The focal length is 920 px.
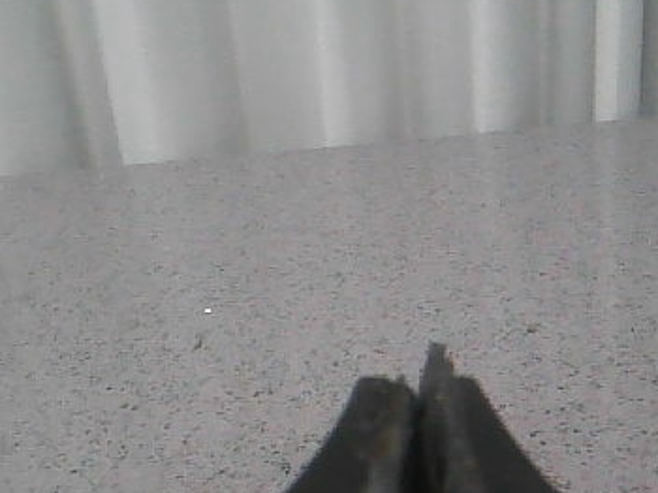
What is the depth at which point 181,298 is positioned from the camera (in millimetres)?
566

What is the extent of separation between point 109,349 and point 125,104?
321mm

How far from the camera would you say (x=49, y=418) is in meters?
0.465

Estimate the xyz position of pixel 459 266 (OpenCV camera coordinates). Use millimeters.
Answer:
(80, 12, 562)

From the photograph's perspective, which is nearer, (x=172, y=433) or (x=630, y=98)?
(x=172, y=433)

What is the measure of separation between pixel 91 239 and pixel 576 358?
36.1 cm

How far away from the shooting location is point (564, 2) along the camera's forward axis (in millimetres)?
760

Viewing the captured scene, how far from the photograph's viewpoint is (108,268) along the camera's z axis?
617mm

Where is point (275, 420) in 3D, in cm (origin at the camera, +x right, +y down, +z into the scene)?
(-2.5, 8.2, 44.0)

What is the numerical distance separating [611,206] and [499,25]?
8.40 inches

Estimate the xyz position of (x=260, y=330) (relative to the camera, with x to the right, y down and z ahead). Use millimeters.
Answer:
(-38, 46, 519)

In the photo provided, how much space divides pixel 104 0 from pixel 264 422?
1.435 ft

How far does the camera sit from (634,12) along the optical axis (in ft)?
2.460

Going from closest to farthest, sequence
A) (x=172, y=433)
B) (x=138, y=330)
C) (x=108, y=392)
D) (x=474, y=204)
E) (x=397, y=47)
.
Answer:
(x=172, y=433), (x=108, y=392), (x=138, y=330), (x=474, y=204), (x=397, y=47)

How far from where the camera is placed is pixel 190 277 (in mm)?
591

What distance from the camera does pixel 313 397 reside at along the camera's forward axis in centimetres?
45.2

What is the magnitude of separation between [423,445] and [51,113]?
2.456ft

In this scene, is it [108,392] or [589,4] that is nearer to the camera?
[108,392]

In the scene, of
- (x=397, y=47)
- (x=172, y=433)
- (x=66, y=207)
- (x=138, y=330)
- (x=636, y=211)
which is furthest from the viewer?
(x=397, y=47)

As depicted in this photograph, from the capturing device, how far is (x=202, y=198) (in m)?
0.717

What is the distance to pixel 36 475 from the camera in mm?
426

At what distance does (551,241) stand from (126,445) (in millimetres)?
288
